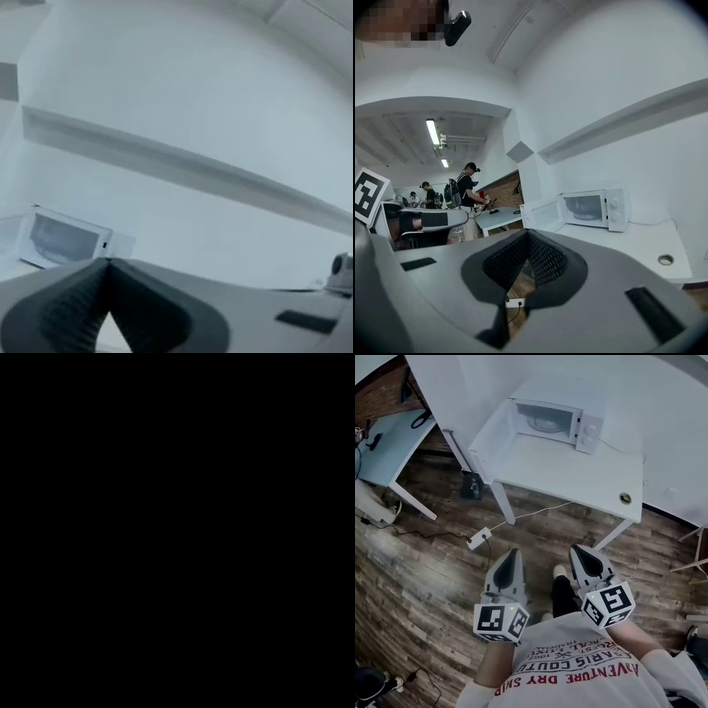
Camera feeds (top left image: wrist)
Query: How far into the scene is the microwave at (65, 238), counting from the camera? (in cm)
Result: The depth is 68.1 cm.
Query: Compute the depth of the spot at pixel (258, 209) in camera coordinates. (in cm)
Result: I'd estimate 133.1 cm.
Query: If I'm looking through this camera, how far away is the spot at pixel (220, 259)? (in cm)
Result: Around 117.4 cm.
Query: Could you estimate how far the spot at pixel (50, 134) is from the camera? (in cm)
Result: 91.3 cm from the camera.
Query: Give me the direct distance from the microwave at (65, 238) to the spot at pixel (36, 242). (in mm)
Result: approx 134 mm
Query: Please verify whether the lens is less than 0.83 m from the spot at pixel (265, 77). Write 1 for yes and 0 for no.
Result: 0
